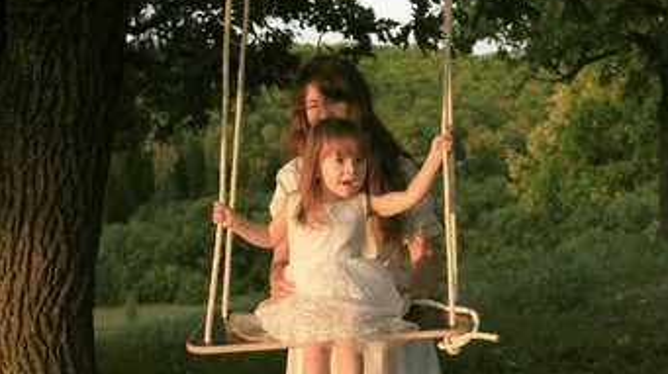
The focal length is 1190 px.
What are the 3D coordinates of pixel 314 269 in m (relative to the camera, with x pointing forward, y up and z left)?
(4.17, -0.29, 0.07)

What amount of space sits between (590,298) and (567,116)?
16295 millimetres

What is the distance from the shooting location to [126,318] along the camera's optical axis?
27111 mm

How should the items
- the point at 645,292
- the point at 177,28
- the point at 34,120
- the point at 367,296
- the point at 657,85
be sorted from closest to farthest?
the point at 367,296 < the point at 34,120 < the point at 177,28 < the point at 645,292 < the point at 657,85

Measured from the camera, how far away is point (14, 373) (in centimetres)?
523

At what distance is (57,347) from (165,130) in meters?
7.83

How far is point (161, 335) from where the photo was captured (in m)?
14.8

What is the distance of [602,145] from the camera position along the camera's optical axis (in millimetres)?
28651

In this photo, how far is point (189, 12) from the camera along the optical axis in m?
9.70

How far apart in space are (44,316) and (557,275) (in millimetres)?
12452

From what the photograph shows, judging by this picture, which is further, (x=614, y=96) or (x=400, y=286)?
(x=614, y=96)

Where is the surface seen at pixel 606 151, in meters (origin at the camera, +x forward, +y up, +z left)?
(28.93, 0.87, -6.70)

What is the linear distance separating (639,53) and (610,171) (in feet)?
21.1

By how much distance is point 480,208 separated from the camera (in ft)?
162

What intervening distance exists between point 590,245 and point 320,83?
19.5m

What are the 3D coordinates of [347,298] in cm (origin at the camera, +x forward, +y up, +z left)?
(406, -38, -5)

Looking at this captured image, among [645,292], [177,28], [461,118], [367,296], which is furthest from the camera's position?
[461,118]

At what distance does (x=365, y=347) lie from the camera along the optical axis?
4.29m

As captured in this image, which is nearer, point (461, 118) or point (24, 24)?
point (24, 24)

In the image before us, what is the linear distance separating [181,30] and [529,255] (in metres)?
16.8

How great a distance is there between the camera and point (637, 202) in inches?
1727

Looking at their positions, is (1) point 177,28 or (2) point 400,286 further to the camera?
(1) point 177,28

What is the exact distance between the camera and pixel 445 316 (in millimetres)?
4238
